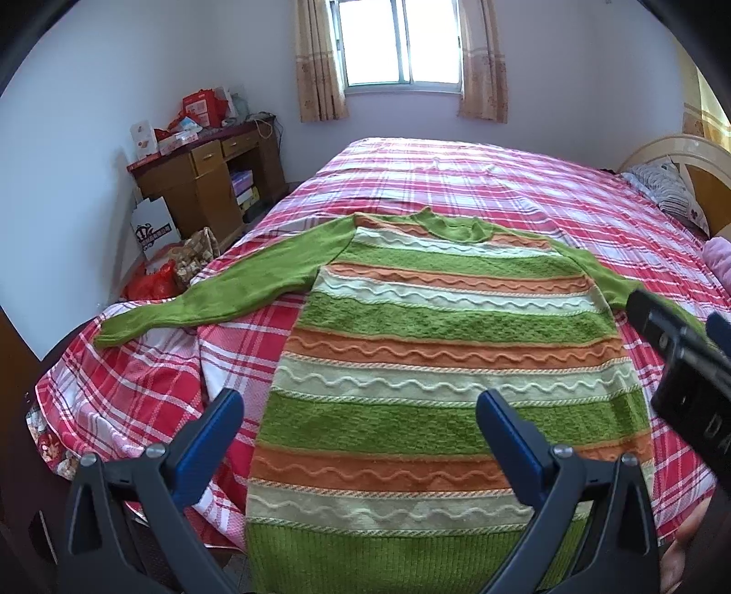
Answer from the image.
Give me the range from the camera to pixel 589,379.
8.5 inches
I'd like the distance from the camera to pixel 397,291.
13.2 inches
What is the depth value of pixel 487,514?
6.3 inches
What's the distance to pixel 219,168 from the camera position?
56.2 inches
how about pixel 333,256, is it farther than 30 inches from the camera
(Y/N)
N
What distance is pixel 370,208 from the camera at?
20.4 inches
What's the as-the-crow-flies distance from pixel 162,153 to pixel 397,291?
65.2 inches
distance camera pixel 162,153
44.2 inches
